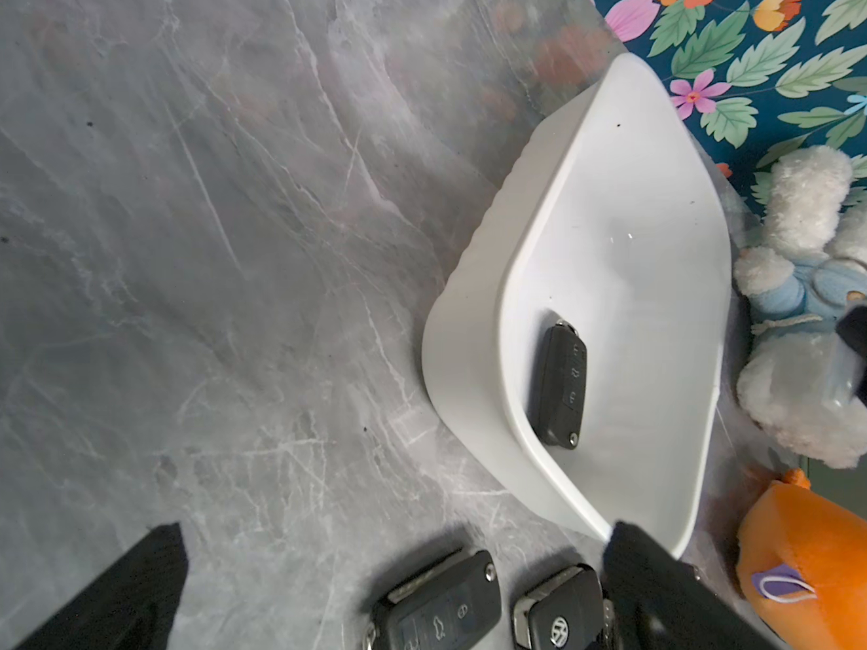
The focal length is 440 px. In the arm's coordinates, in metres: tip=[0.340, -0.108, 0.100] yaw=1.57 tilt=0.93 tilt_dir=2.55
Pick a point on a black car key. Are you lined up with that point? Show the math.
Black car key: pixel (431, 618)
Where the gripper would land if lowered vertically: (264, 495)
Gap right in the picture ≈ 0.068 m
Gap up in the picture ≈ -0.048 m
Picture right, in the arm's axes = (cos(yaw), sin(yaw)) = (cos(1.57), sin(1.57)) = (0.001, 1.000)
Picture up, in the arm's axes = (-sin(yaw), cos(yaw)) = (-1.000, 0.001)
Move = gap right * picture right + gap up * picture up = 0.068 * (0.001, 1.000) + (-0.048) * (-1.000, 0.001) = (0.048, 0.068) m
Target = tip + move = (0.340, -0.108) + (0.048, 0.068) = (0.388, -0.040) m
Length of the move = sqrt(0.048^2 + 0.068^2) = 0.083 m
Lined up (within 0.02 m)? 0.083 >= 0.02, so no
